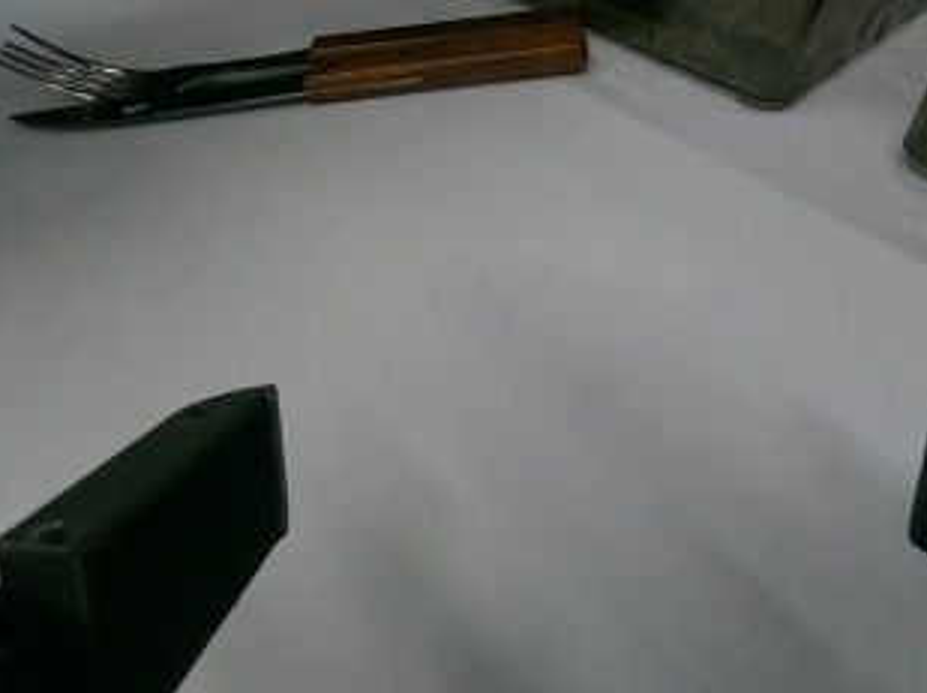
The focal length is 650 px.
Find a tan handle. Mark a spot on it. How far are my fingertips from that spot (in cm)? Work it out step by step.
Where the fingertips would meet: pixel (581, 398), depth ~ 11.2 cm
Tan handle: pixel (514, 46), depth ~ 22.2 cm
Ahead = object depth - fingertip depth = 22.2 - 11.2 = 11.0 cm
Right of the fingertips ~ -1.4 cm
Down from the fingertips ~ -11.4 cm
Distance = sqrt(ahead**2 + right**2 + down**2) = sqrt(11.0**2 + (-1.4)**2 + (-11.4)**2) = 15.9 cm
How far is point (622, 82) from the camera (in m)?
0.223
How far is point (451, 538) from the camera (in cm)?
12.9
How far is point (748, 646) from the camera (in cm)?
11.3
